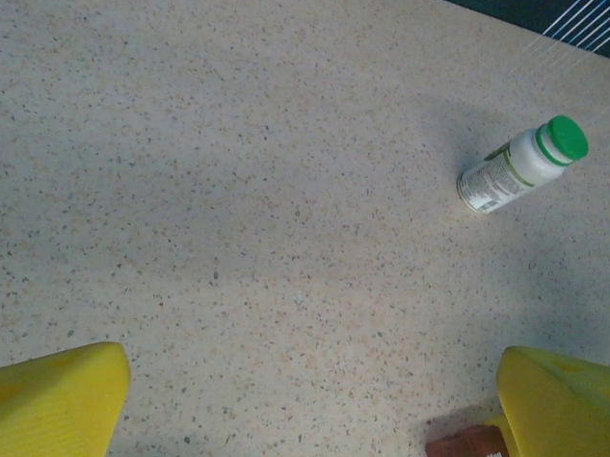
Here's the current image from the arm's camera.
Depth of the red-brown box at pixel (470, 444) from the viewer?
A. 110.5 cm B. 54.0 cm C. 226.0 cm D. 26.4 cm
D
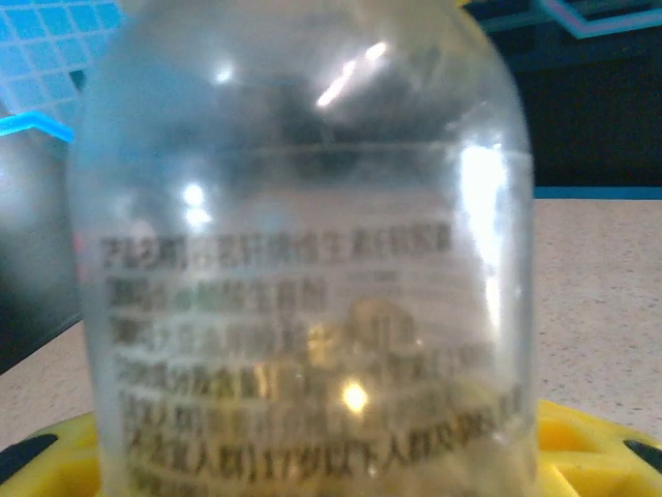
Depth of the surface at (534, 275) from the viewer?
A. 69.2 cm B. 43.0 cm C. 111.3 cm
B
